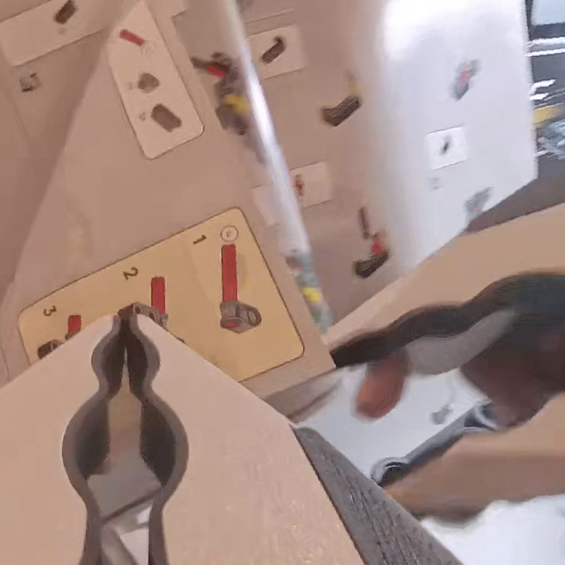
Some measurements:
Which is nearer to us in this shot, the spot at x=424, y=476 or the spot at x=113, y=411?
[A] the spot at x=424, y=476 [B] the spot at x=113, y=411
[A] the spot at x=424, y=476
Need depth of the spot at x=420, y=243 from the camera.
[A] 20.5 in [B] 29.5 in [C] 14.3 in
[C] 14.3 in
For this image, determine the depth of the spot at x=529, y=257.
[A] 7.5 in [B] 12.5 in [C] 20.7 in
[A] 7.5 in
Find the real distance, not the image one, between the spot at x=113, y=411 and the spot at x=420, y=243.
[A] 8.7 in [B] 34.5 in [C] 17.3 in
[A] 8.7 in
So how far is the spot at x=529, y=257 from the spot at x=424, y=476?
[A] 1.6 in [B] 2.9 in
[B] 2.9 in
